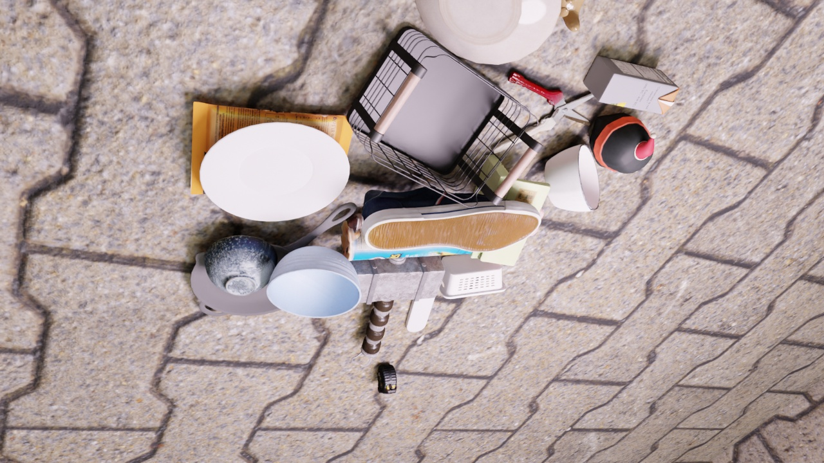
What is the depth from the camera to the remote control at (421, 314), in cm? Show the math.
Opposite edges: (424, 298), (413, 332)
Real span across the line of sight ≈ 7.4 cm
Apparent span = √((424 - 413)² + (332 - 298)²) = 36 px
Focal length ≈ 590 px
Distance = focal length · real span / apparent span = 590 · 7.4 / 36 = 121.3 cm
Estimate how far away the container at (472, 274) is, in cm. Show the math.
Opposite edges: (439, 288), (504, 288)
Real span across the line of sight ≈ 12.4 cm
Apparent span = 504 - 439 = 65 px
Distance = focal length · real span / apparent span = 590 · 12.4 / 65 = 112.6 cm
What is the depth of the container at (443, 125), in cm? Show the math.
Opposite edges: (374, 70), (522, 172)
Real span across the line of sight ≈ 25.1 cm
Apparent span = √((522 - 374)² + (172 - 70)²) = 180 px
Distance = focal length · real span / apparent span = 590 · 25.1 / 180 = 82.3 cm
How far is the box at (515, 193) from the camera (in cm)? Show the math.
Opposite edges: (508, 172), (472, 257)
Real span across the line of sight ≈ 16.0 cm
Apparent span = √((508 - 472)² + (257 - 172)²) = 92 px
Distance = focal length · real span / apparent span = 590 · 16.0 / 92 = 102.6 cm
